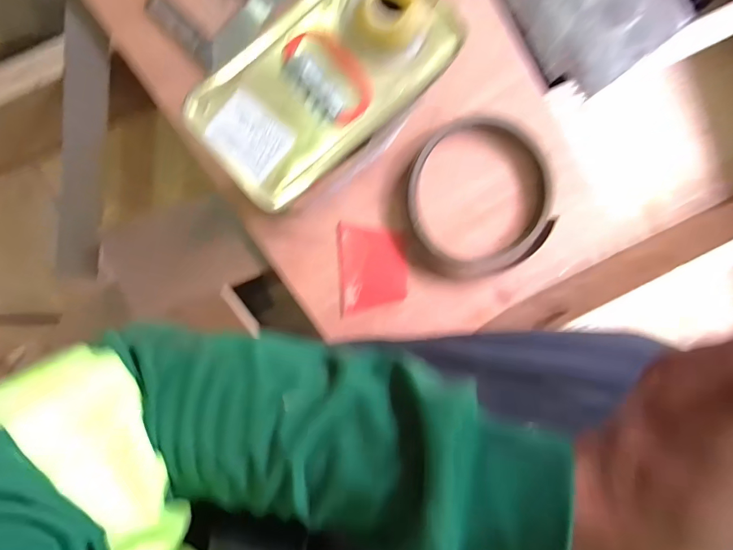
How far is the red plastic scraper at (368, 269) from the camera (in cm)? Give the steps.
Edges: (347, 222), (347, 317)
True size ≈ 12.1 cm
Apparent size = 317 − 222 = 95 px
Focal length ≈ 390 px
Depth = focal length × true size ÷ apparent size = 390 × 12.1 ÷ 95 = 49.7 cm
